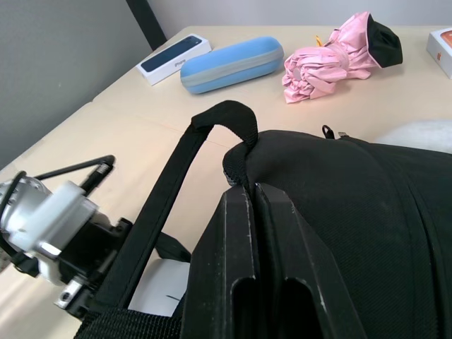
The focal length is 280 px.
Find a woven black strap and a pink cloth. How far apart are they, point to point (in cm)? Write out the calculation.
Woven black strap: pixel (116, 280), depth ≈ 9.3 cm
Pink cloth: pixel (314, 68), depth ≈ 39.6 cm
Offset in the image plane ≈ 24.5 cm
Depth offset = 39.6 - 9.3 = 30.3 cm
Total distance = √(offset in the image plane² + depth offset²) = √(24.5² + 30.3²) = 39.0 cm
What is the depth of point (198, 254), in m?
0.065
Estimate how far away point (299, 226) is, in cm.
6.9
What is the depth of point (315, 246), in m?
0.065
